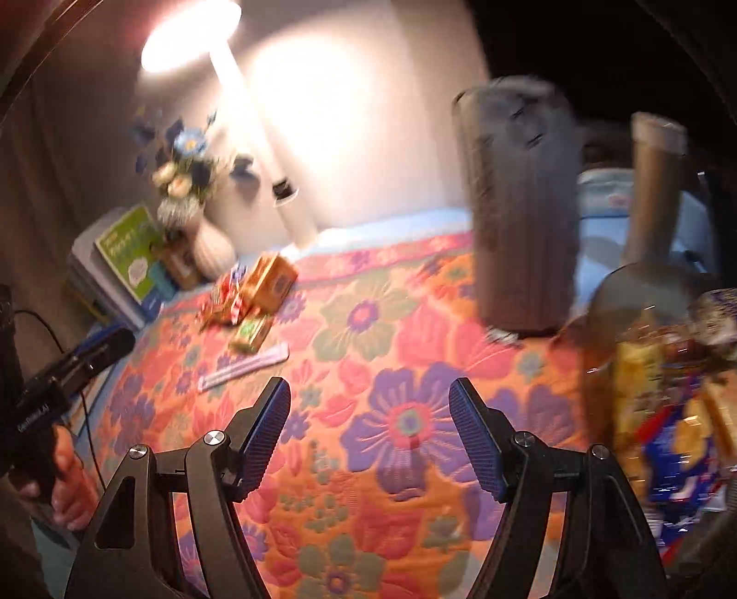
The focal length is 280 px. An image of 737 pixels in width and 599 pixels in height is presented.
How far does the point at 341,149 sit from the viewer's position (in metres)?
0.430

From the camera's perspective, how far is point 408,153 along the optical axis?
16.60 inches

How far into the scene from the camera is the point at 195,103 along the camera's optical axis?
35.6cm

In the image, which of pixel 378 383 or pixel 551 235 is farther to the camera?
pixel 378 383

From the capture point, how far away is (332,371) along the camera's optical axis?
0.908ft

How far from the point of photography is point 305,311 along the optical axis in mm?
364

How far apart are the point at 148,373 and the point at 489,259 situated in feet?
1.734

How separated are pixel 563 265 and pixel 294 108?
46.0 cm

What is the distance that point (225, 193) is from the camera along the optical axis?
50.7 cm

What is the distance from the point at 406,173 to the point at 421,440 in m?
0.419

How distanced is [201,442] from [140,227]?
0.726 metres

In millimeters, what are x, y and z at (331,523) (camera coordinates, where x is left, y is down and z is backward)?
(26, 159, -163)

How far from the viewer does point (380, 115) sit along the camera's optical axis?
1.250 ft

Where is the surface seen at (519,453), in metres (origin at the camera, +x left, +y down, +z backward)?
(-0.044, 0.041, -0.064)

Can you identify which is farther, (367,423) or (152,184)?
(152,184)

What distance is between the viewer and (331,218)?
0.524 metres

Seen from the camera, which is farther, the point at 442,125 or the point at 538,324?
the point at 442,125
